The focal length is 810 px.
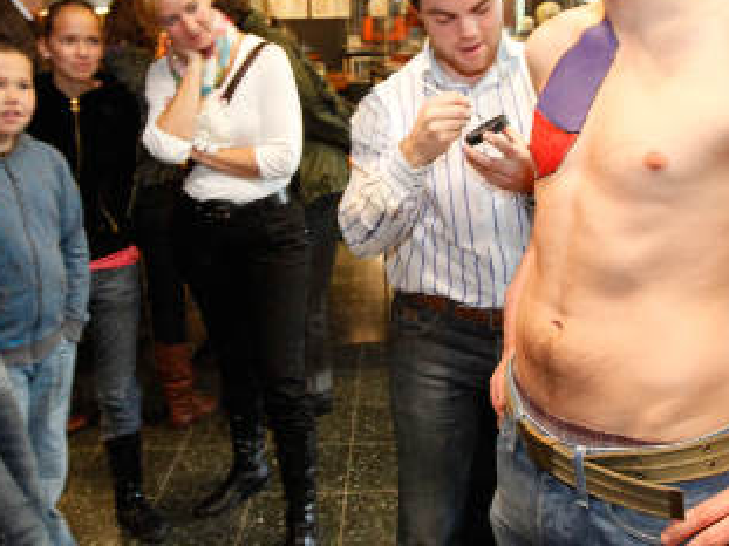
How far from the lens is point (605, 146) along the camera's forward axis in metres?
1.09

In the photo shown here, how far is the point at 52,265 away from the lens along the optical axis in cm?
202

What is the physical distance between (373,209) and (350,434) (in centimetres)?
199

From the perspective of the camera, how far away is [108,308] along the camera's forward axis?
8.59ft

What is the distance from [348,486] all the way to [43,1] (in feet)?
7.63

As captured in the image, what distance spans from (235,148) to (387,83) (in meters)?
0.68

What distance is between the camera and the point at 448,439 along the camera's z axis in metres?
1.82

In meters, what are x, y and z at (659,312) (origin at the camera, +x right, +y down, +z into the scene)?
(0.36, 0.04, 1.08)

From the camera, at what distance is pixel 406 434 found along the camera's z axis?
6.09 ft

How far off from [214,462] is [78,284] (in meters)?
1.34

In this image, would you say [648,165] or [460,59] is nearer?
[648,165]

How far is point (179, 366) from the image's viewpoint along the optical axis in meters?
3.54

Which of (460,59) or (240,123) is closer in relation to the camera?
(460,59)

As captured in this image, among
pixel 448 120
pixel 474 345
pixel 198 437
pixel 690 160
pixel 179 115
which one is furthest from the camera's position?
pixel 198 437

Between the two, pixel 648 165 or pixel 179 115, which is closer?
pixel 648 165

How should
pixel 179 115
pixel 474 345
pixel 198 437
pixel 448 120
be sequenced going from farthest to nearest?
1. pixel 198 437
2. pixel 179 115
3. pixel 474 345
4. pixel 448 120

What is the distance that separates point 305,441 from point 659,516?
158 centimetres

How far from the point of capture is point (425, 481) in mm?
1836

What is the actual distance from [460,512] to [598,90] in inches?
41.4

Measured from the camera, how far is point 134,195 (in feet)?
9.28

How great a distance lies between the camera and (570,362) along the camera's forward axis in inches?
45.8

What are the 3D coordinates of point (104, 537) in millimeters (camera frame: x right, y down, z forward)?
(-898, 909, 2777)

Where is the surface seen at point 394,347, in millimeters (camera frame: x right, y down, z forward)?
(62, 165, 1879)
